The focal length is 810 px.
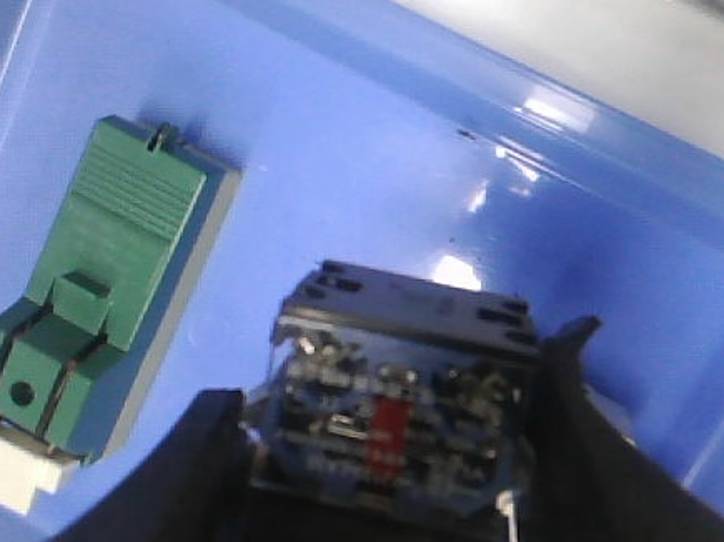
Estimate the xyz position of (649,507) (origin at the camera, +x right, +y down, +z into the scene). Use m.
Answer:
(0.029, 0.024, 0.083)

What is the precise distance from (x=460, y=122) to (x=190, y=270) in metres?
0.106

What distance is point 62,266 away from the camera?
27.7 centimetres

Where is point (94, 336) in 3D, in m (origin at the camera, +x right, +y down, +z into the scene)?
(-0.089, 0.022, 0.275)

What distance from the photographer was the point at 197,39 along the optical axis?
0.287m

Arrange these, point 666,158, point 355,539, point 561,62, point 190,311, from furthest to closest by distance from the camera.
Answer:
1. point 190,311
2. point 561,62
3. point 666,158
4. point 355,539

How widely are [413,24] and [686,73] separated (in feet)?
0.290

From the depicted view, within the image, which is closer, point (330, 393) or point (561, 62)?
point (330, 393)

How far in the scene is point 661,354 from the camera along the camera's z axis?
0.265 m

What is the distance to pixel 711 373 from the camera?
0.262 m

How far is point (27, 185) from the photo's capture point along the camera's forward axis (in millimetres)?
311

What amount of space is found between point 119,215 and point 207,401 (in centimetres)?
17.0

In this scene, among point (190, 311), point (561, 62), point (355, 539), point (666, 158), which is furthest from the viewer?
point (190, 311)

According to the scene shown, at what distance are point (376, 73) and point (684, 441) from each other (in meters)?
0.157

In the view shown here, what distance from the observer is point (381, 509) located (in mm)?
108

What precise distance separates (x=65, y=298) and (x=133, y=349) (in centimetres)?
2.8

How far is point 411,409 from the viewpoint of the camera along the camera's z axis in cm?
10.8

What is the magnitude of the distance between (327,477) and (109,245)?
0.604 feet

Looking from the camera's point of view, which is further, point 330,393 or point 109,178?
point 109,178

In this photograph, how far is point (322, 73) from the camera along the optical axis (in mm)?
277

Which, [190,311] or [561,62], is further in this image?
[190,311]

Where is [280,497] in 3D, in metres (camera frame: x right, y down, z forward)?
(-0.011, 0.030, 0.110)

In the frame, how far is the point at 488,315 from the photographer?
4.69 inches
